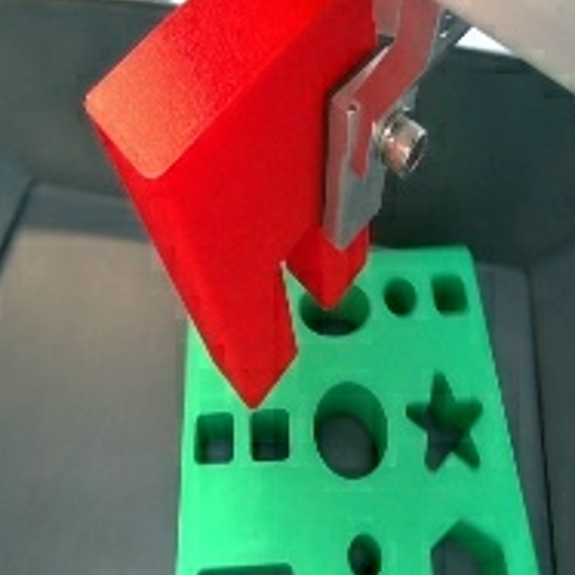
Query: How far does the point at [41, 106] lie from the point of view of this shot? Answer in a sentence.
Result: The distance between the lens and the point at [41, 106] is 16.9 inches.
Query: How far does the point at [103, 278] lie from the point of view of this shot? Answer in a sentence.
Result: The distance between the lens and the point at [103, 278] is 17.4 inches.
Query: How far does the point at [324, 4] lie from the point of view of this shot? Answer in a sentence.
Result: The distance between the lens and the point at [324, 4] is 4.1 inches.
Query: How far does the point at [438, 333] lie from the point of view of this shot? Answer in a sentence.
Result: The distance between the lens and the point at [438, 333] is 14.5 inches.
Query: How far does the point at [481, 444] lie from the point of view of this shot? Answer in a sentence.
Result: The distance between the lens and the point at [481, 444] is 13.2 inches.
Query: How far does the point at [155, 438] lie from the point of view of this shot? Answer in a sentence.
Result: The distance between the lens and the point at [155, 438] is 15.3 inches.
